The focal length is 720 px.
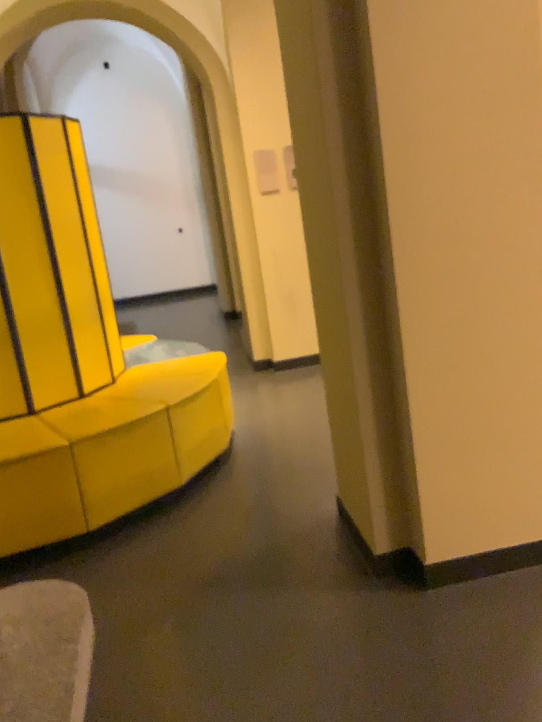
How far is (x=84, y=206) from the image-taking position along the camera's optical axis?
12.6 feet

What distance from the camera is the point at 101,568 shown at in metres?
2.93

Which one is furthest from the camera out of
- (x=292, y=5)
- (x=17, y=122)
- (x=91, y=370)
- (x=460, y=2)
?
(x=91, y=370)

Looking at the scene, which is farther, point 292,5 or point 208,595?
point 208,595

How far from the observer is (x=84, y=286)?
3.83 m

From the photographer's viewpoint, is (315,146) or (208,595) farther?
(208,595)

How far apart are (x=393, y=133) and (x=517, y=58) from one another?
45 centimetres

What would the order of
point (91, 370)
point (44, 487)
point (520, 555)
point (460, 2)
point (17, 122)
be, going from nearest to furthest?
point (460, 2) < point (520, 555) < point (44, 487) < point (17, 122) < point (91, 370)

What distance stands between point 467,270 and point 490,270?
0.08 m

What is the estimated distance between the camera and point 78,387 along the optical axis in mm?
3833

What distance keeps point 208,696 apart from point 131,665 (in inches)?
12.4

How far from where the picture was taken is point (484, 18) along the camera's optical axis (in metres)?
2.13

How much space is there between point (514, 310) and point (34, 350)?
7.59ft

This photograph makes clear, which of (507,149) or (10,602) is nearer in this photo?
(507,149)

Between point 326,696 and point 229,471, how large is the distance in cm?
182

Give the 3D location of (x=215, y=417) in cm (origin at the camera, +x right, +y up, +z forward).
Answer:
(-29, -30, 379)

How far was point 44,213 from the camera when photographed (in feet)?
11.7

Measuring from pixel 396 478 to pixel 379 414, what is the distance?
247mm

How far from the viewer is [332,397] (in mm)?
2892

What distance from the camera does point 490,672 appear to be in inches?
81.3

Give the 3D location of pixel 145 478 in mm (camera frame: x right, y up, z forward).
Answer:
(-586, -545, 3389)

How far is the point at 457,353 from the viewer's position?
7.73 feet

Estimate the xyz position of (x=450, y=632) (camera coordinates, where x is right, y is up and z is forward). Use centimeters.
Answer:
(55, -84, 226)
